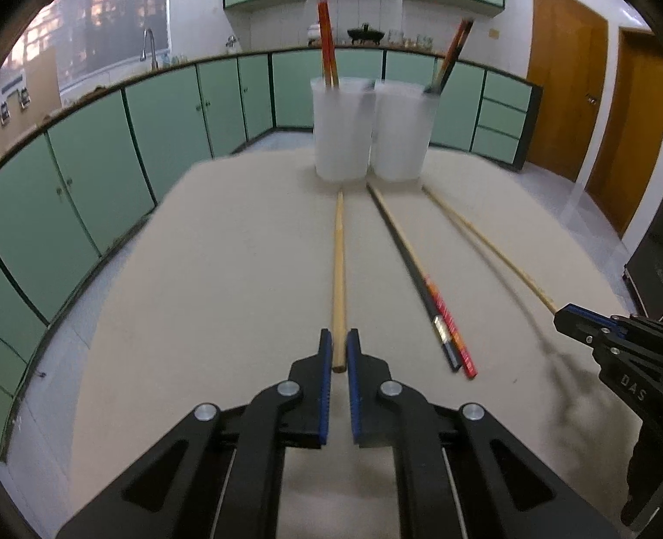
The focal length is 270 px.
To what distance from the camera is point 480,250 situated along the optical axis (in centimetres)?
23.5

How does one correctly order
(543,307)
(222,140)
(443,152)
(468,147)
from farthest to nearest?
(468,147) → (222,140) → (443,152) → (543,307)

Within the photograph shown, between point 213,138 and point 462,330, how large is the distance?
1.752 m

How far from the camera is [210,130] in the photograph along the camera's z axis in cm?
136.8

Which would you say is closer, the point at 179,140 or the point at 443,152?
the point at 443,152

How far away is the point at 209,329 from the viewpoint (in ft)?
0.583

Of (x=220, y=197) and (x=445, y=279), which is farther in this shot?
(x=220, y=197)

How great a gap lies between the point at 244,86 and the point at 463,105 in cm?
159.0

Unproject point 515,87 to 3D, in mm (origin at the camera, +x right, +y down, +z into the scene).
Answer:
(1282, -1292, 1194)

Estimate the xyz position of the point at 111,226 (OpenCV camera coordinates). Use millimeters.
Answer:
(-1058, -210, 939)

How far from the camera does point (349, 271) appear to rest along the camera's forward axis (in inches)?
8.52

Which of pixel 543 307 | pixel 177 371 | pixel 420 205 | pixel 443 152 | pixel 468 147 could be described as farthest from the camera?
pixel 468 147

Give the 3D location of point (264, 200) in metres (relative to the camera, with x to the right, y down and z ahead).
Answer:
(-0.078, -0.080, 0.295)

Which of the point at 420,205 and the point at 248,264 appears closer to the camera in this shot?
the point at 248,264

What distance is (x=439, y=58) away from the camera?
1.289 metres

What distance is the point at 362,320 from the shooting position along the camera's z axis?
18.3cm

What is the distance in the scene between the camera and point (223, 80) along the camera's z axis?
1.299 m

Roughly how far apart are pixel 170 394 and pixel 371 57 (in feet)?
6.965

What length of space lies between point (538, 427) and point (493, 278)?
0.137 metres

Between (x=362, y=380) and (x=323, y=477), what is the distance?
3.19 inches

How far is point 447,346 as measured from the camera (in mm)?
161

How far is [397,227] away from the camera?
0.819ft

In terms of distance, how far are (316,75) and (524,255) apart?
2116 millimetres
